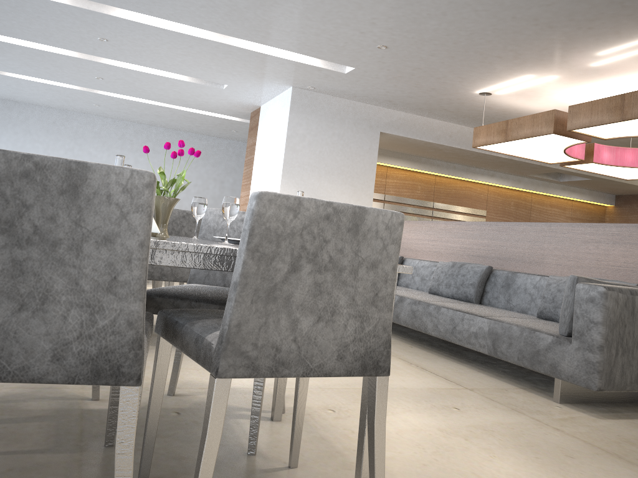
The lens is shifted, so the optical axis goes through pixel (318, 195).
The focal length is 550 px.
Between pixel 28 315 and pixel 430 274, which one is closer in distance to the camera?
pixel 28 315

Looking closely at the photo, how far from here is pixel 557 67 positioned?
5.02 meters

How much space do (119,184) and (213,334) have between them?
1.35 ft

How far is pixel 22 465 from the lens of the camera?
1448mm

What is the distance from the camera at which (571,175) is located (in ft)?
30.3

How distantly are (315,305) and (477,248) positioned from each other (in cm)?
378

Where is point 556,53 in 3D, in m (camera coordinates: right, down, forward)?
(2.02, -1.21, 4.69)

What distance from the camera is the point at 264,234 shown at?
1.11m

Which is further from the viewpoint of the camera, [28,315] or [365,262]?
[365,262]

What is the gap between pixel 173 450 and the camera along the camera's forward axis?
1657 mm

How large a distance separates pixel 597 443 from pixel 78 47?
6.00 meters

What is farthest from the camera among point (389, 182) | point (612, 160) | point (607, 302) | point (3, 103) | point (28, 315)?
point (3, 103)

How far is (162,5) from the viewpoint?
464 cm

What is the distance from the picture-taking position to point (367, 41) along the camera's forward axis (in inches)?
193

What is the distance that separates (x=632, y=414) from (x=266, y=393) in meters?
1.83

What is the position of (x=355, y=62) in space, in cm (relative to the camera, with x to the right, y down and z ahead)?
(36, -133, 551)

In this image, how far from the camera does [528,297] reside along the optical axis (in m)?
3.84

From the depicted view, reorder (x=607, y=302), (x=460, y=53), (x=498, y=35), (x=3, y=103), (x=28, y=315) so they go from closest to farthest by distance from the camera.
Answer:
(x=28, y=315), (x=607, y=302), (x=498, y=35), (x=460, y=53), (x=3, y=103)

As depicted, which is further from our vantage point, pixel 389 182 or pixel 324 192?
pixel 389 182

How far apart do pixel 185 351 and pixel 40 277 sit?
42 cm

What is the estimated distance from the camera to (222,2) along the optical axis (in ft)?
14.6

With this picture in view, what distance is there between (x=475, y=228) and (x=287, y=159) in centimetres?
261

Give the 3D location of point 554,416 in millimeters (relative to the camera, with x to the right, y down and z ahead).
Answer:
(1081, 1017, 2531)
